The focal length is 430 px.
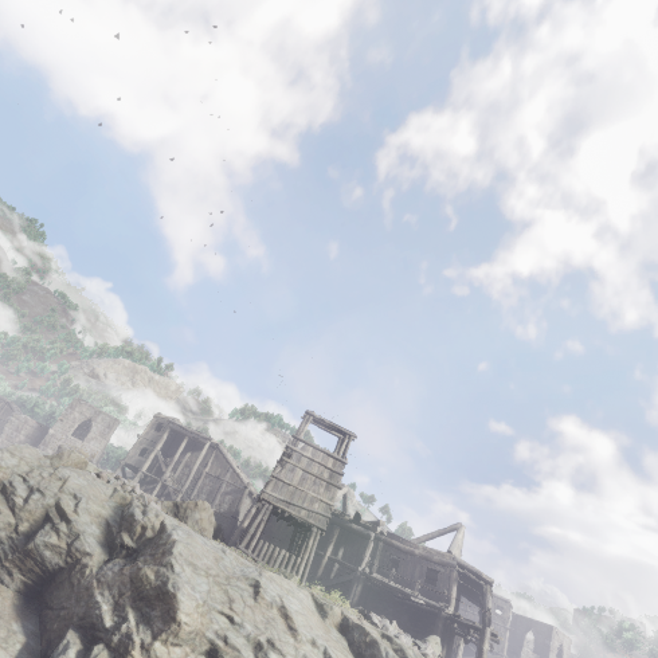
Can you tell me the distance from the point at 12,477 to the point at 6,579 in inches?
131

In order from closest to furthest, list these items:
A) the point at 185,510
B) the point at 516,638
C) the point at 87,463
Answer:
1. the point at 87,463
2. the point at 185,510
3. the point at 516,638

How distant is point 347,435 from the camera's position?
2439 cm

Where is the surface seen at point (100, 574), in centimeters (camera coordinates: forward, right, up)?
(1155, -677, -731)

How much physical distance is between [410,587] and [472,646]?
35510 millimetres

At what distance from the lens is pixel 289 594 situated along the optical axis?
14019 mm

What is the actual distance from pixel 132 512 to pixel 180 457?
3006 centimetres

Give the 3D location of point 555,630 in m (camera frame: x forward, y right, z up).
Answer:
(61.70, 32.34, -44.00)

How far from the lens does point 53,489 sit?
1352 centimetres

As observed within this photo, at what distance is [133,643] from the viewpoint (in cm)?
990

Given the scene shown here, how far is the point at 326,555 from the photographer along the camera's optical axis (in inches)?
1017

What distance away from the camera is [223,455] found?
41.4 m

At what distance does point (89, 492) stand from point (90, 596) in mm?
4150

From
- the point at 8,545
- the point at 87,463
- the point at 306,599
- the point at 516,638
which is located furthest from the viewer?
the point at 516,638

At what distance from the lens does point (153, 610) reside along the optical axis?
10579mm

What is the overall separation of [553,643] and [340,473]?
6175cm

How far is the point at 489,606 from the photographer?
24.3 m

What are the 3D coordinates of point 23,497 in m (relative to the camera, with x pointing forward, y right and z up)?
(13.03, -10.20, -5.70)

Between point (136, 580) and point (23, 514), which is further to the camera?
point (23, 514)

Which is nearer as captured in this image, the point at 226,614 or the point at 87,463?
the point at 226,614

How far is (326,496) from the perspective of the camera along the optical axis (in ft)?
72.7

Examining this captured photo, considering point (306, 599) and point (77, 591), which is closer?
point (77, 591)

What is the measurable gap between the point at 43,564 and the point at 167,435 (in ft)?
98.2
